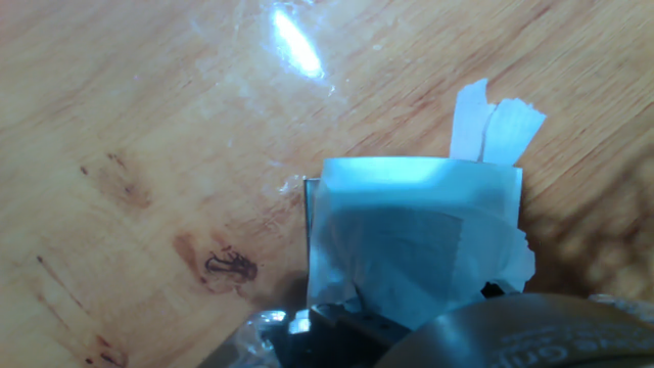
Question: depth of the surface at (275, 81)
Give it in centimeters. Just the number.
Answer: 29.2

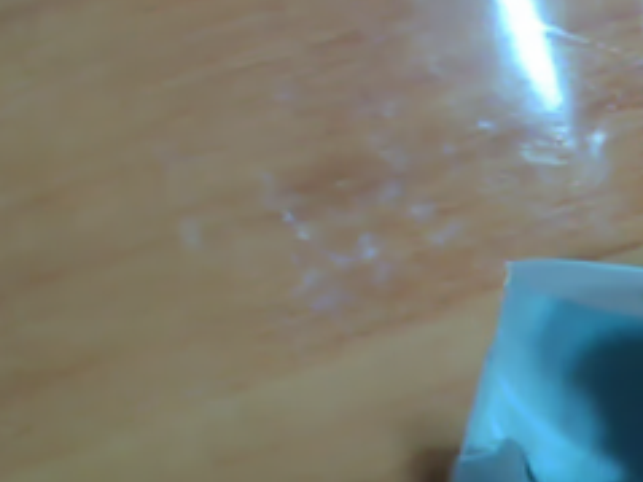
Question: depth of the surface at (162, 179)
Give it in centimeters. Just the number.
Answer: 33.0

